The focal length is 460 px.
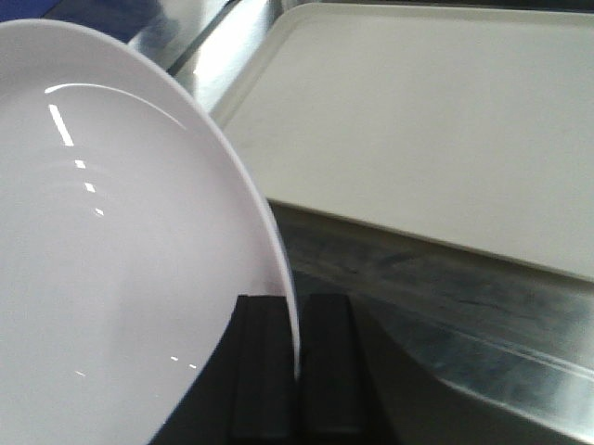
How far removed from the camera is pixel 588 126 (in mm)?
352

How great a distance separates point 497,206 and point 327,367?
275 mm

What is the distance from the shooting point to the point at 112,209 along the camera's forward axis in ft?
0.534

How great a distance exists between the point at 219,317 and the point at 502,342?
19.7cm

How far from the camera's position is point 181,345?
158mm

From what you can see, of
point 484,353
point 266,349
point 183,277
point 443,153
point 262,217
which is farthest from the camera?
point 443,153

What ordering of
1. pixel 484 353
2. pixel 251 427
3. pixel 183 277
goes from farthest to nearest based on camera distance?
1. pixel 484 353
2. pixel 183 277
3. pixel 251 427

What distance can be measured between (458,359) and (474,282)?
0.052m

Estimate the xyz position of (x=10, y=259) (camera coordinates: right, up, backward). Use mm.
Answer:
(-106, -19, -170)

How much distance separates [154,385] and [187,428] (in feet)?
0.324

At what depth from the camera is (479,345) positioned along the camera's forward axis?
277 millimetres

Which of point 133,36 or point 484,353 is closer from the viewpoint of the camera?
point 484,353

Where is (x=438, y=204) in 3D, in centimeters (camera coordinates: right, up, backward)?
(10.4, 0.3, -33.7)

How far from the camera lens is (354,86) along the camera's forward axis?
1.426 feet

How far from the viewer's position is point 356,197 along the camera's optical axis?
357 millimetres

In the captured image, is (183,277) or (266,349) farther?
(183,277)

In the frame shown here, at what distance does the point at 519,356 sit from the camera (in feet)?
0.884

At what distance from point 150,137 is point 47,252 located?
0.060 m

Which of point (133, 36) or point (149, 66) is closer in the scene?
point (149, 66)

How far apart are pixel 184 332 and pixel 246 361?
7.6cm

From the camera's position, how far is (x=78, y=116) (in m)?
0.160

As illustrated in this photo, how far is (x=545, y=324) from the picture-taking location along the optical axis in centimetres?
27.6

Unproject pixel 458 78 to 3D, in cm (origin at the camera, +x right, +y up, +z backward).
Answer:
(14.2, 11.6, -40.8)
